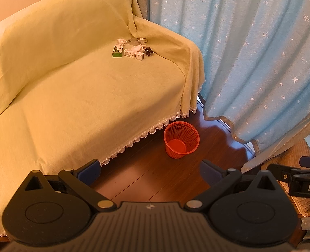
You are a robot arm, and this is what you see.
the white box seen at 134,55 distance from lens ... 784 mm
farther from viewpoint the sofa seen at 77,92 vs the dark wood floor seen at 154,178 ... The dark wood floor
depth reading for pixel 251,131 ... 851 mm
pixel 135,100 z-depth ... 661 mm
the green box seen at 117,51 depth value ... 780 mm
which nearer pixel 188,121 vs pixel 130,77 ... Pixel 130,77
sensor-to-pixel 39,84 distance ... 643 mm
pixel 194,22 depth estimate ... 682 mm
